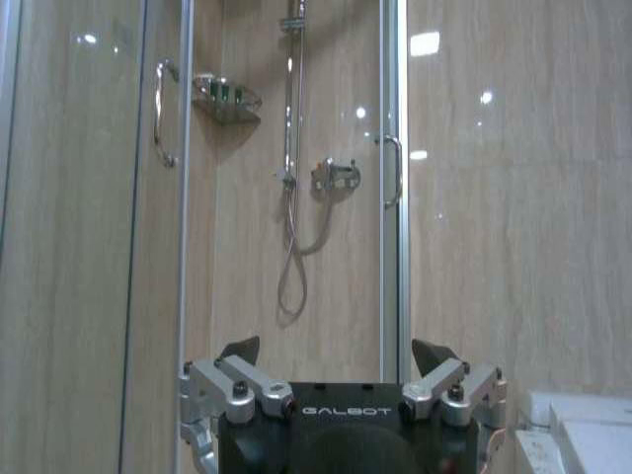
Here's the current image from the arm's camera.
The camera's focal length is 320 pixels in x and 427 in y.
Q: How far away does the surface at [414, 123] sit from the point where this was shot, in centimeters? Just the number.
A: 125.6
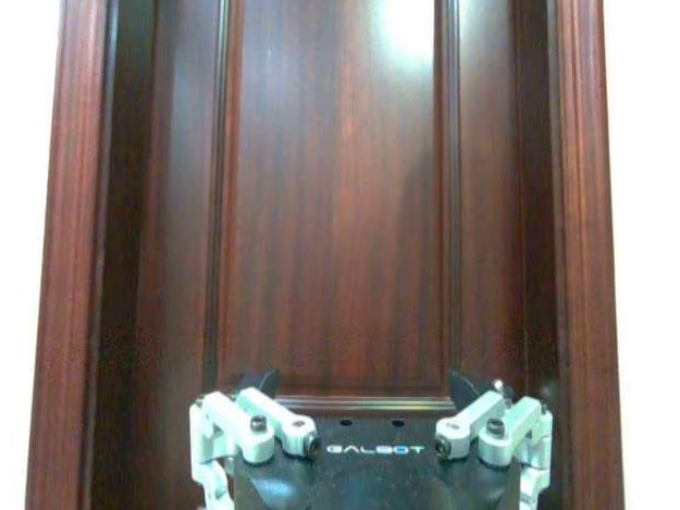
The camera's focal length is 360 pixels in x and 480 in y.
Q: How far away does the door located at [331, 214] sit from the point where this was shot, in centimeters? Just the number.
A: 62.4
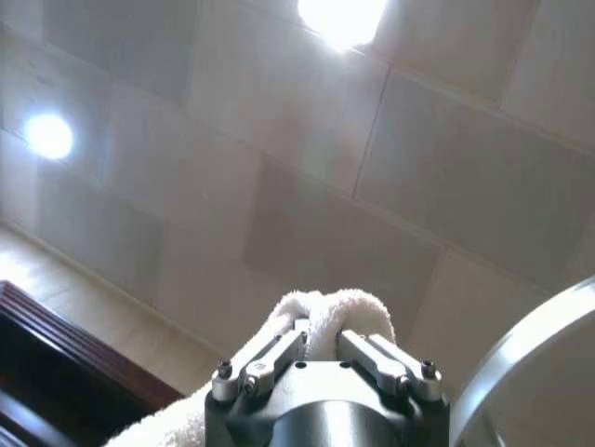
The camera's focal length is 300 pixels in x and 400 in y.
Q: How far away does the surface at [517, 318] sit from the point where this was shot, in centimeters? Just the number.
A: 87.4
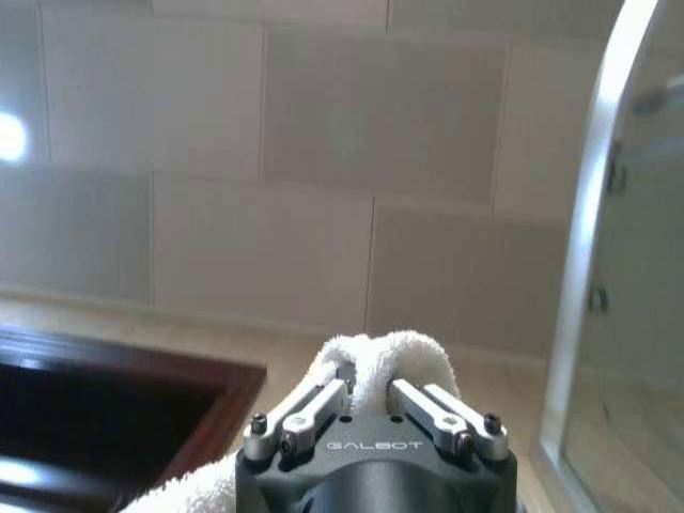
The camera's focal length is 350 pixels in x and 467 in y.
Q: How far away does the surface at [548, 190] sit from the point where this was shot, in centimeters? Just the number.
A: 85.5
